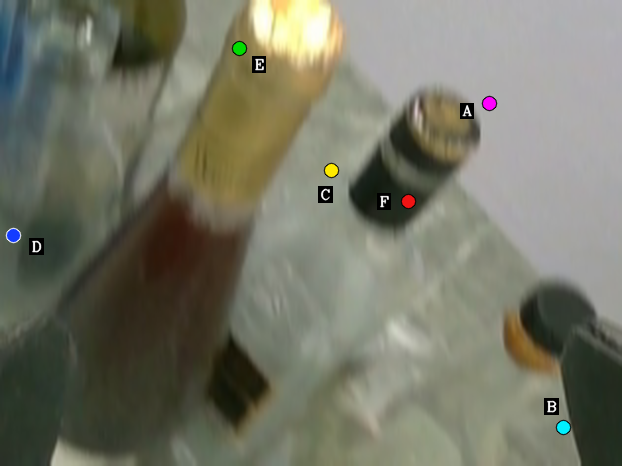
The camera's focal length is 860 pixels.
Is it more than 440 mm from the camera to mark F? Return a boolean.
false

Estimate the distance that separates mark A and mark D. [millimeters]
421

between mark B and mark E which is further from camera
mark B

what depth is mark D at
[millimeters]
344

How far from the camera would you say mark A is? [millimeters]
661

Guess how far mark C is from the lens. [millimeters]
653

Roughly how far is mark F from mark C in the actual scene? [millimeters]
349

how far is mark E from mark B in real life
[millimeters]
467

